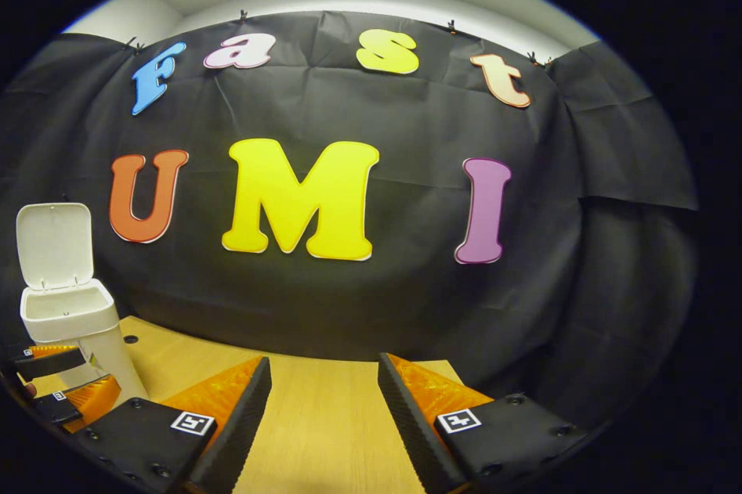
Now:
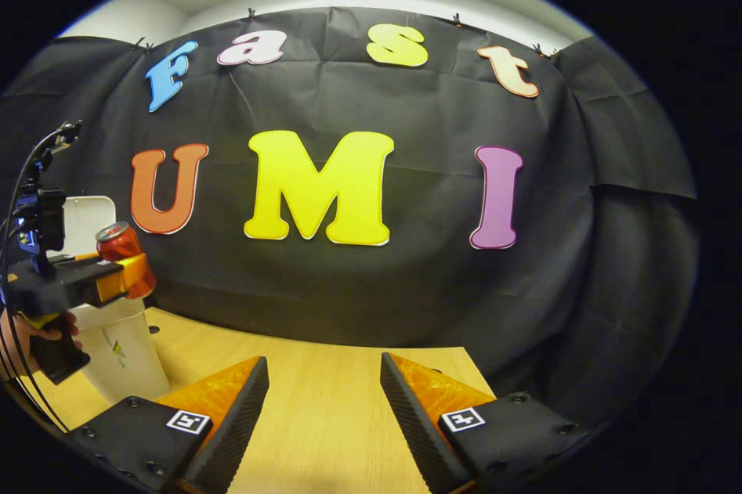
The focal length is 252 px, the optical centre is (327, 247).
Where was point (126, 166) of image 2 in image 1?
[106, 170]
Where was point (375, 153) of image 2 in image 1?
[359, 164]
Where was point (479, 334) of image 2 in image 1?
[462, 348]
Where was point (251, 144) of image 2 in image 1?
[231, 152]
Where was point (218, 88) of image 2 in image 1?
[202, 92]
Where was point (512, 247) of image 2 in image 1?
[497, 261]
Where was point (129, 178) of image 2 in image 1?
[109, 183]
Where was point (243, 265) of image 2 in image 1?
[220, 277]
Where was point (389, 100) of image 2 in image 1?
[376, 109]
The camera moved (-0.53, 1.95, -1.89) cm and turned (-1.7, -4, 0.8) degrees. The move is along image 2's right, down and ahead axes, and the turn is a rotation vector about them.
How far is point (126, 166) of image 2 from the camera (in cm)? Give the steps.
Match in image 1: (106, 170)
Lens distortion: too large to triangulate
Estimated depth ≈ 61.1 cm
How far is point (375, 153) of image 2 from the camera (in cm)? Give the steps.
Match in image 1: (359, 164)
Lens distortion: too large to triangulate
Estimated depth ≈ 56.9 cm
